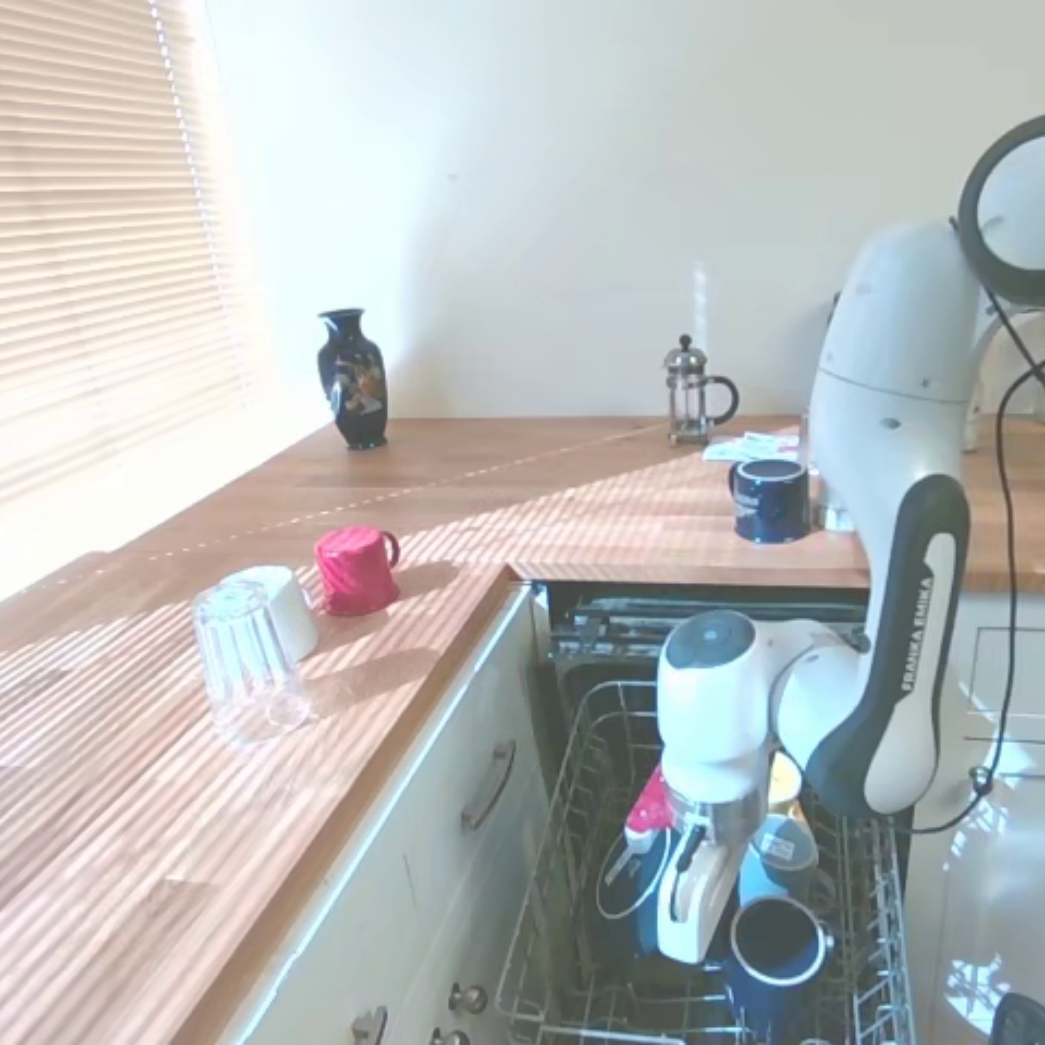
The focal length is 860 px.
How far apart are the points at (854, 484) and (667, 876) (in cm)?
34.7
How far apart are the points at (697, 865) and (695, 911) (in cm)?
3.4
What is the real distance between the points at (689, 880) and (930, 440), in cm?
38.0
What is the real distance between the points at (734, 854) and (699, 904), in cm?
8.9
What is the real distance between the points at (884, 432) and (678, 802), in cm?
34.5
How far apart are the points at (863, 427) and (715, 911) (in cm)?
41.8
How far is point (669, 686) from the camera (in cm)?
65.4
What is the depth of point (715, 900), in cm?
69.8
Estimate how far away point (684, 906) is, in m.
0.660
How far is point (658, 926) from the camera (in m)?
0.676
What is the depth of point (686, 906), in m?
0.659
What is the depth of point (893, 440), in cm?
53.0
